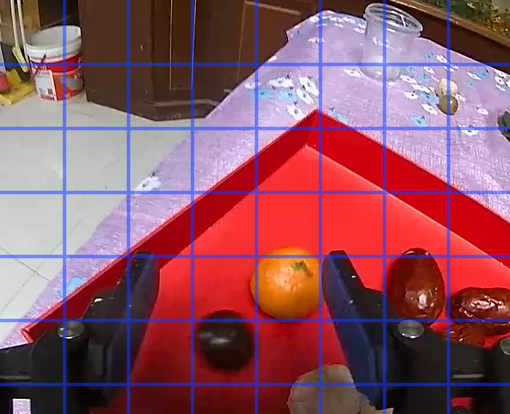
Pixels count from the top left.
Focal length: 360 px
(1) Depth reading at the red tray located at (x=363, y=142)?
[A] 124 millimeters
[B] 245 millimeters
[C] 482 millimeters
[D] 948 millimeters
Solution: B
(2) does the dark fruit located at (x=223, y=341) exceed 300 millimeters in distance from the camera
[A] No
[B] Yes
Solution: A
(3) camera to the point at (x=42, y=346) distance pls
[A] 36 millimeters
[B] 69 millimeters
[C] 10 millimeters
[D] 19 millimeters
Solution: B
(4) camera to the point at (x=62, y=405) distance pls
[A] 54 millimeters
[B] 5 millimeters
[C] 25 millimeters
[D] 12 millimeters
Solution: A
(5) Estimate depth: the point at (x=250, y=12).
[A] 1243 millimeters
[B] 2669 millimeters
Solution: A
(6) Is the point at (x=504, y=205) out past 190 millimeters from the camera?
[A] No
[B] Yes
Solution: B
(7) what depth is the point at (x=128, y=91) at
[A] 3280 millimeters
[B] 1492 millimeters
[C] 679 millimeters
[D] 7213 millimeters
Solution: B
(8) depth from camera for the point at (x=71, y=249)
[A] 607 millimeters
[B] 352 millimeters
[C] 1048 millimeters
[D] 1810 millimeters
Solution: C
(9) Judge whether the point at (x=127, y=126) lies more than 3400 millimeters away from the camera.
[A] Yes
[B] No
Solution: B
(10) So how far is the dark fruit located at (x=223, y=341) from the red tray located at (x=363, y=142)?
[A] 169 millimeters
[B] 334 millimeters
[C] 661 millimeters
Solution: A
